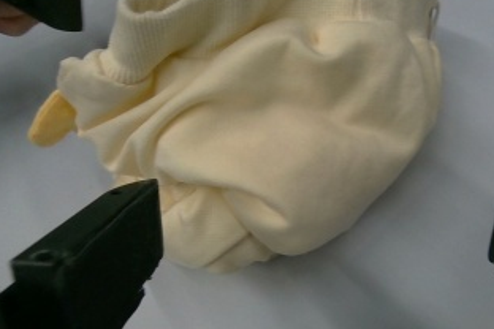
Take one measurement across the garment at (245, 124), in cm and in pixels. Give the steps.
Physical size ~ 15.2 cm
Endpoints: (76, 124), (433, 124)
Apparent size = 433 - 76 = 357 px
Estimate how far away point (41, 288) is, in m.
0.053
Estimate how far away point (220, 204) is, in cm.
12.3
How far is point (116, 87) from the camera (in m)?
0.126
